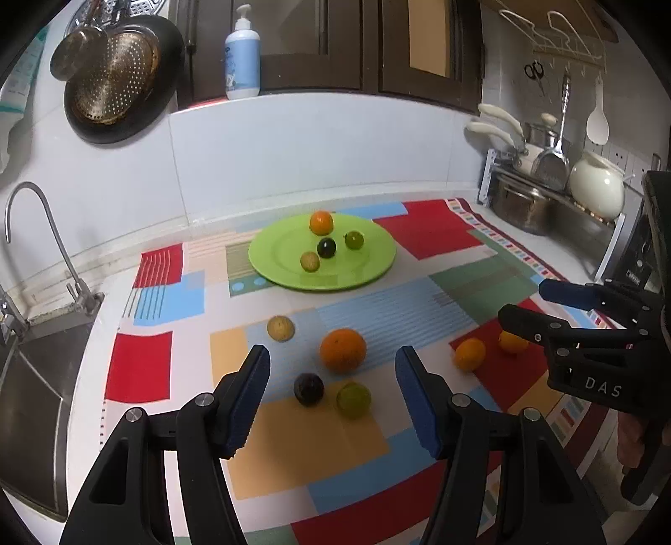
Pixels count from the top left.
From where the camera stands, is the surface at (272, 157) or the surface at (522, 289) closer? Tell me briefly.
The surface at (522, 289).
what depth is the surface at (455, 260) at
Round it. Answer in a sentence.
The depth is 38 centimetres.
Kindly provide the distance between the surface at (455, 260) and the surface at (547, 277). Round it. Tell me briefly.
Straight line: 20 centimetres.
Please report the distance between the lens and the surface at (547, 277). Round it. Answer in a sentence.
The surface at (547, 277) sits about 35 centimetres away.
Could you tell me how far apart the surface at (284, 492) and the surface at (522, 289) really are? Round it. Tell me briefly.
41 centimetres
